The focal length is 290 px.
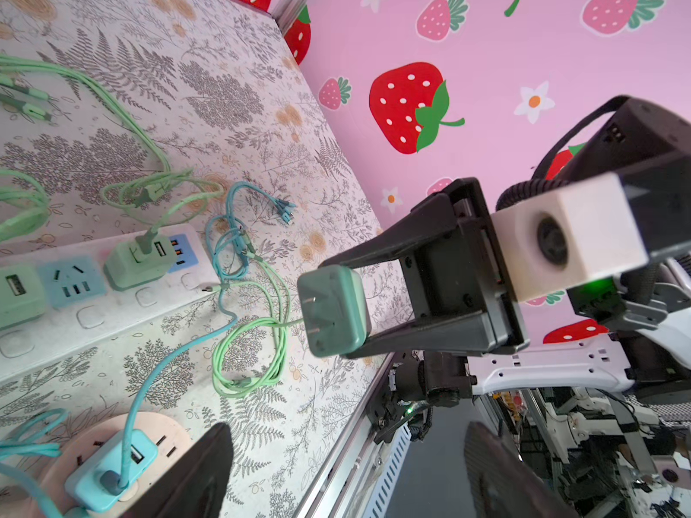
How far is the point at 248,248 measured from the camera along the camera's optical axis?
406 mm

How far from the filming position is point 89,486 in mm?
173

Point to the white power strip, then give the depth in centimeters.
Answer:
(92, 316), 23.6 centimeters

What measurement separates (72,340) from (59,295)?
35 millimetres

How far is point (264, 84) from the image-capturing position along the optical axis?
571 millimetres

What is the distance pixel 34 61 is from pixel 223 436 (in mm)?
412

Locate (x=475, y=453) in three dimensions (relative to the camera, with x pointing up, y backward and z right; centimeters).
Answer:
(-5.3, -8.2, 3.8)

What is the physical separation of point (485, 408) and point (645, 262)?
0.86 metres

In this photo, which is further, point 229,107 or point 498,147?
point 498,147

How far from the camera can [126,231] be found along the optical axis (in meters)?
0.31

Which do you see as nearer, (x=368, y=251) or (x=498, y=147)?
(x=368, y=251)

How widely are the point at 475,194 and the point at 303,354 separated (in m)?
0.32

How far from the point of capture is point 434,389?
45.2 centimetres

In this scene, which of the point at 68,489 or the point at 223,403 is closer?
the point at 68,489

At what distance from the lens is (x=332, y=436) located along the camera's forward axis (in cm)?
39.9

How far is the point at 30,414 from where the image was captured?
0.21 meters

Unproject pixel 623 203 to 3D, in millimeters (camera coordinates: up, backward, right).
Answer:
(16, -89, 86)

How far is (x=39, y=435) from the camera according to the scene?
212 millimetres

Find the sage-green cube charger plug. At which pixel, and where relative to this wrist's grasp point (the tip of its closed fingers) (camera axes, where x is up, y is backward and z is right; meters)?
(334, 314), offset (0.029, -0.048, -0.006)
